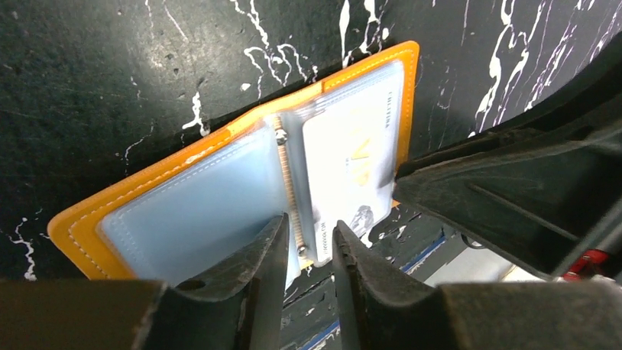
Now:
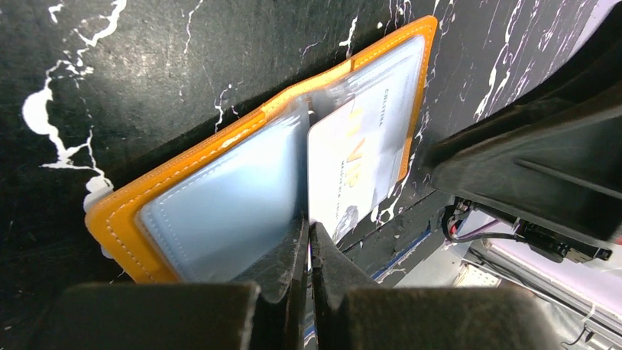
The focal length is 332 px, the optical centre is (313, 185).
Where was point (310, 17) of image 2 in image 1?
[115, 120]
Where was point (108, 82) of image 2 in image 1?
out of view
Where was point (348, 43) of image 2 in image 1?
[197, 121]
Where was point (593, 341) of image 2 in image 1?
out of view
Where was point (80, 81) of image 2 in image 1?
out of view
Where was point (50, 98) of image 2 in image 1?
out of view
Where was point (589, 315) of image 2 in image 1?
out of view
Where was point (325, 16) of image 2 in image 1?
[141, 110]
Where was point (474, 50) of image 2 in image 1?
[445, 52]
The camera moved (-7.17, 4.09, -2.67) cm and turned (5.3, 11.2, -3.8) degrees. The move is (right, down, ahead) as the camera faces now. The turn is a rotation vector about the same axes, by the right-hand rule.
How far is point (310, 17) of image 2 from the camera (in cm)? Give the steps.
Same point in image 1: (115, 120)
Lens distortion: small
Corrected for the turn = (115, 120) rotated by (-5.3, -11.2, 3.8) degrees = (23, 127)
Parallax in x = 23 - 310 = -287 px
Pixels from centre = 23 - 313 = -290 px
Depth = (focal length * move right - pixels from centre * move ahead) / parallax = (332 * (-7.17) - (-290) * (-2.67)) / (-287) = (-2380.44 - 774.3) / (-287) = -3154.74 / (-287) = 11.0 cm
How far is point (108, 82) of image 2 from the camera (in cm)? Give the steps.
Same point in image 1: out of view, so can't triangulate
Depth ≈ 7.5 cm
